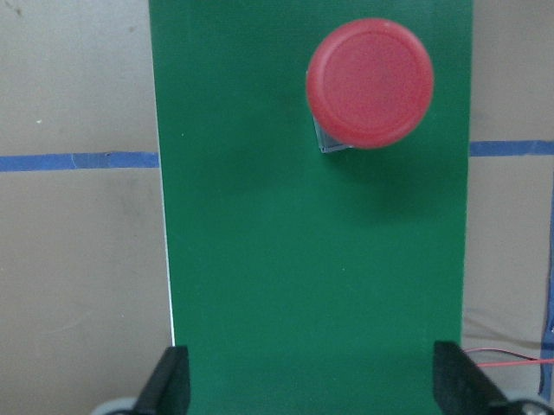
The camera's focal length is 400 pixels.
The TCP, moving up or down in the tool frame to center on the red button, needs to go 101 millimeters up.
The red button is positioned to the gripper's right.
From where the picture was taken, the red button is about 127 millimeters away.
